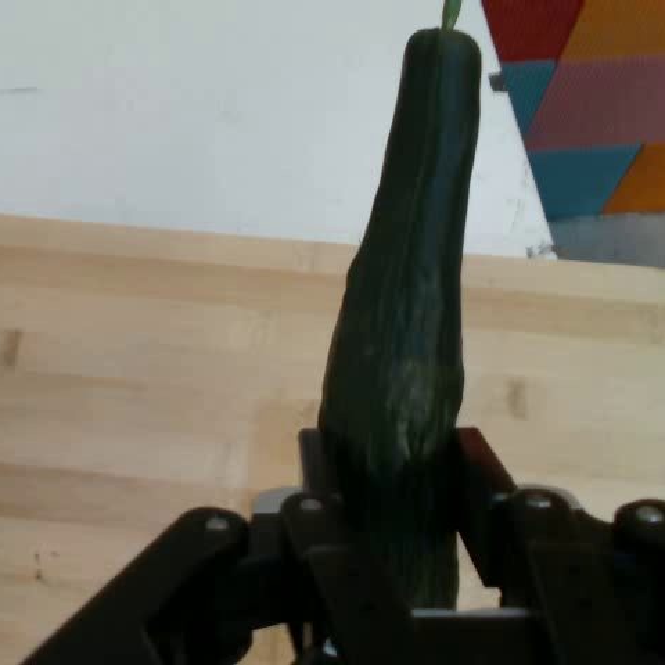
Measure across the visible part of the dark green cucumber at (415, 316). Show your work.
Real size ≈ 2.5 cm
Endpoints: (340, 313), (461, 319)
Size in pixels = √((461 - 340)² + (319 - 313)²) = 121 px
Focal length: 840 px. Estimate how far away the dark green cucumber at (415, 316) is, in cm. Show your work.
Depth = focal length · real size / size in pixels = 840 · 2.5 / 121 = 17.4 cm
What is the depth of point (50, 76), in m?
0.538
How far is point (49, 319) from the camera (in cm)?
44.0
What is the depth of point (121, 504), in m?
0.389
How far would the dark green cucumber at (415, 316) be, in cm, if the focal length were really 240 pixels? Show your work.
Depth = focal length · real size / size in pixels = 240 · 2.5 / 121 = 5.0 cm
